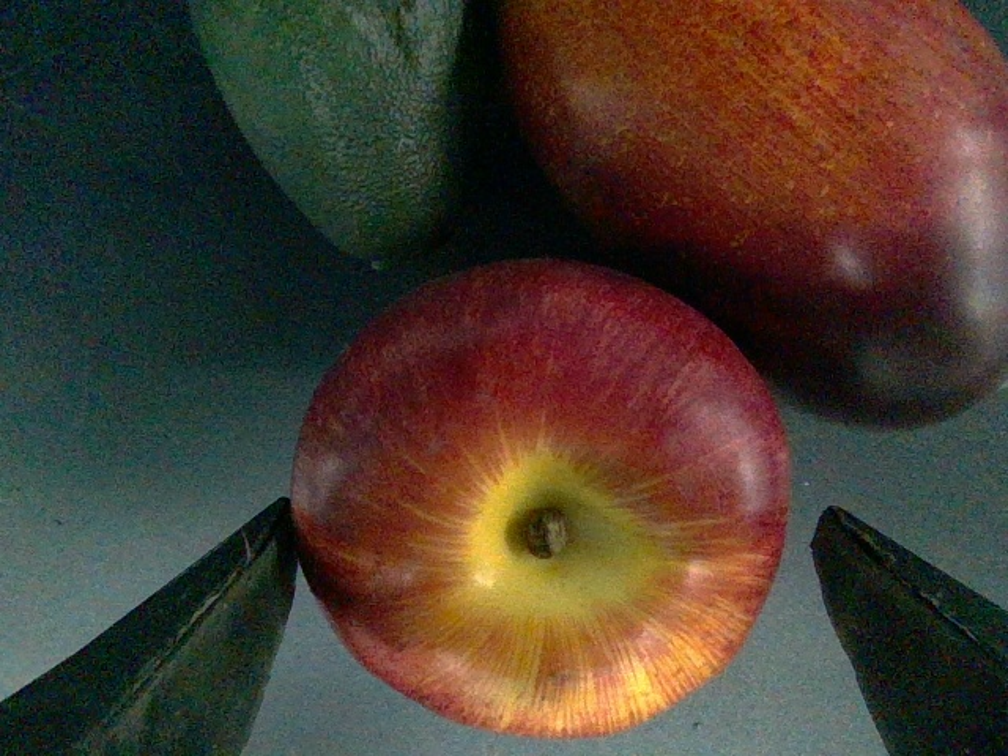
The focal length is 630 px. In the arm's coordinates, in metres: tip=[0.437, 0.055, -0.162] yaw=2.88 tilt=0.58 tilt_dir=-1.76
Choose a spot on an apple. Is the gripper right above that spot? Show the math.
Apple: pixel (544, 496)
Going straight down, the gripper lands at: (553, 525)
Offset right in the image ≈ -0.002 m
Offset up in the image ≈ 0.007 m
Image right, in the arm's axes = (cos(yaw), sin(yaw)) = (cos(2.88), sin(2.88)) = (-0.966, 0.259)
Image up, in the arm's axes = (-sin(yaw), cos(yaw)) = (-0.259, -0.966)
Move = offset right × image right + offset up × image up = -0.002 × (-0.966, 0.259) + 0.007 × (-0.259, -0.966) = (0.000, -0.007) m
Goal = tip + move = (0.437, 0.055) + (0.000, -0.007) = (0.437, 0.048) m
Distance to move = √(0.000² + (-0.007)²) = 0.007 m
Lined up (within 0.02 m)? 0.007 < 0.02, so yes
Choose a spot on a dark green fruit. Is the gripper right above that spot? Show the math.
Dark green fruit: pixel (339, 111)
Going straight down, the gripper lands at: (553, 525)
Offset right in the image ≈ -0.035 m
Offset up in the image ≈ 0.064 m
Image right, in the arm's axes = (cos(yaw), sin(yaw)) = (cos(2.88), sin(2.88)) = (-0.966, 0.259)
Image up, in the arm's axes = (-sin(yaw), cos(yaw)) = (-0.259, -0.966)
Move = offset right × image right + offset up × image up = -0.035 × (-0.966, 0.259) + 0.064 × (-0.259, -0.966) = (0.017, -0.071) m
Goal = tip + move = (0.437, 0.055) + (0.017, -0.071) = (0.454, -0.016) m
Distance to move = √(0.017² + (-0.071)²) = 0.073 m
Lined up (within 0.02 m)? 0.073 ≥ 0.02, so no
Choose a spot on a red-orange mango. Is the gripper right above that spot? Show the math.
Red-orange mango: pixel (756, 175)
Going straight down, the gripper lands at: (553, 525)
Offset right in the image ≈ 0.028 m
Offset up in the image ≈ 0.052 m
Image right, in the arm's axes = (cos(yaw), sin(yaw)) = (cos(2.88), sin(2.88)) = (-0.966, 0.259)
Image up, in the arm's axes = (-sin(yaw), cos(yaw)) = (-0.259, -0.966)
Move = offset right × image right + offset up × image up = 0.028 × (-0.966, 0.259) + 0.052 × (-0.259, -0.966) = (-0.041, -0.043) m
Goal = tip + move = (0.437, 0.055) + (-0.041, -0.043) = (0.396, 0.012) m
Distance to move = √((-0.041)² + (-0.043)²) = 0.059 m
Lined up (within 0.02 m)? 0.059 ≥ 0.02, so no
